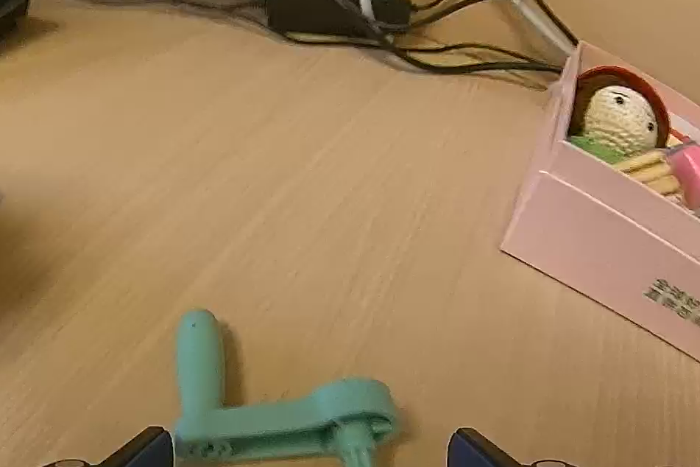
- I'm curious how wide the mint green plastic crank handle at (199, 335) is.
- Approx. 1.6 cm.
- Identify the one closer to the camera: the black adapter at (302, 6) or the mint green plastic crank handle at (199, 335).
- The mint green plastic crank handle.
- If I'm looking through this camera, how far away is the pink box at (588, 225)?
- Approx. 22.8 cm.
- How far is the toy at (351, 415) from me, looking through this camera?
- Approx. 16.3 cm.
